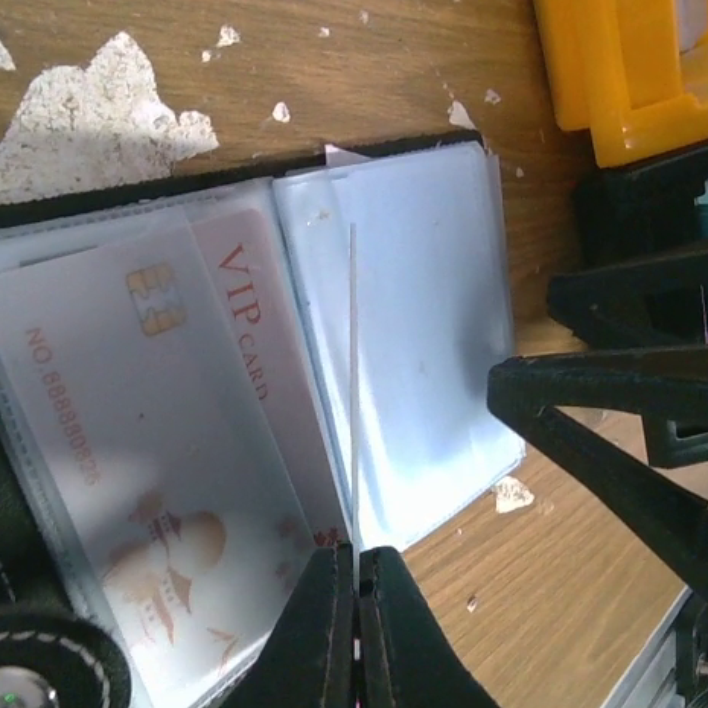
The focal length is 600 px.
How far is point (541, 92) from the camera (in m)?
0.21
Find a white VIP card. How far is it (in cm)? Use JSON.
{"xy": [165, 494], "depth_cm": 10.7}
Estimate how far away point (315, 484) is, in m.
0.13
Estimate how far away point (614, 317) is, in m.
0.19
